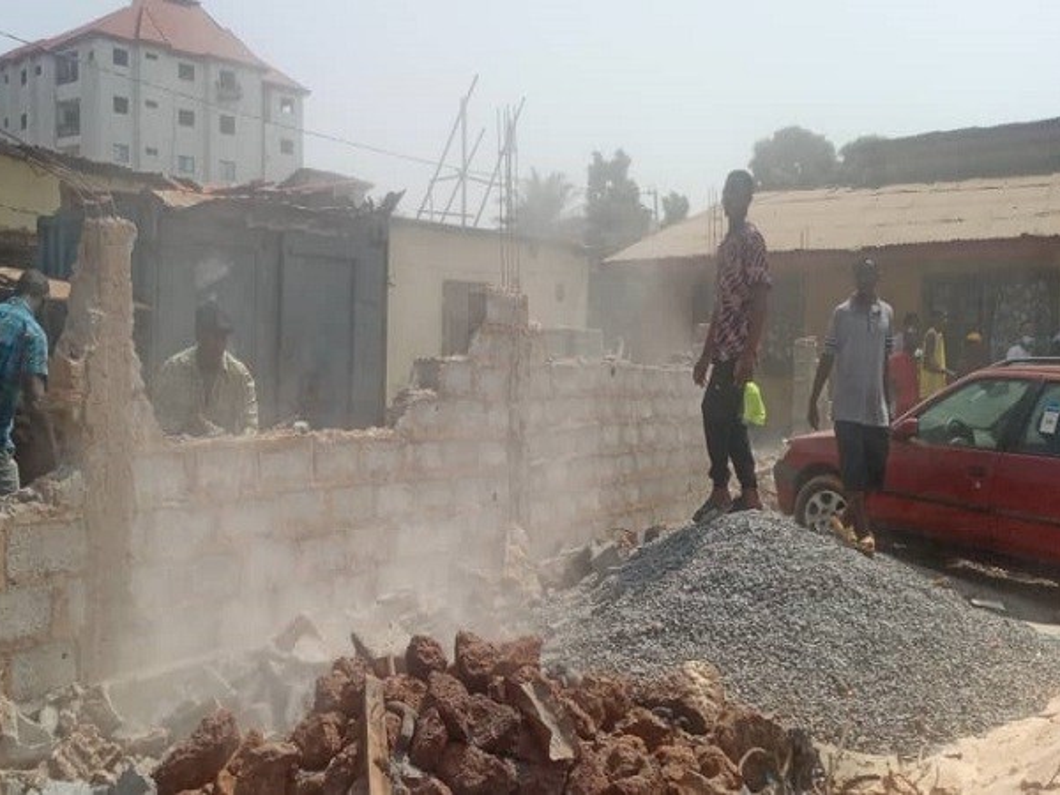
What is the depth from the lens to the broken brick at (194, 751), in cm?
398.0
